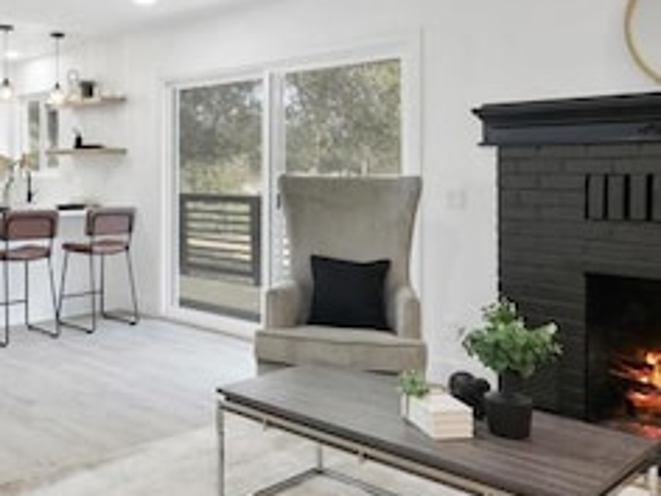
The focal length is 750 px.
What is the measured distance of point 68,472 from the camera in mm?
2916

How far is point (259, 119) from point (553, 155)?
2206mm

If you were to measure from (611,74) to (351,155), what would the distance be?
161 cm

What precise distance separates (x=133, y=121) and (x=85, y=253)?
1.24 m

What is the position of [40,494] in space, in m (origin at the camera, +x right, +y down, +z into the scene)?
(-1.09, 0.91, 2.71)

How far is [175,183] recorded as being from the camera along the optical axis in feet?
19.4

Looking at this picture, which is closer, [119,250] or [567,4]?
[567,4]

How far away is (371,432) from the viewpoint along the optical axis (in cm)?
230

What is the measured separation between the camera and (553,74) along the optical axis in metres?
4.01

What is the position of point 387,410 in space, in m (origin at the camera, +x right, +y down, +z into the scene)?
(0.15, 0.50, 2.53)

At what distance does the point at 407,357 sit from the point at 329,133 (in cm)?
203

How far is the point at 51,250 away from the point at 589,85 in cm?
375

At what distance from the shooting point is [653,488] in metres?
2.40

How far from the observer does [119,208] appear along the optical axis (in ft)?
19.3

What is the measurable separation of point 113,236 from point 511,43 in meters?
3.28

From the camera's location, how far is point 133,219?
5957 millimetres

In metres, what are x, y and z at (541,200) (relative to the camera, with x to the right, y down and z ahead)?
(0.97, -0.26, 3.99)

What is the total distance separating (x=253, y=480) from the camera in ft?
9.88

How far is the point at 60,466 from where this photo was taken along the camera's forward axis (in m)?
2.98
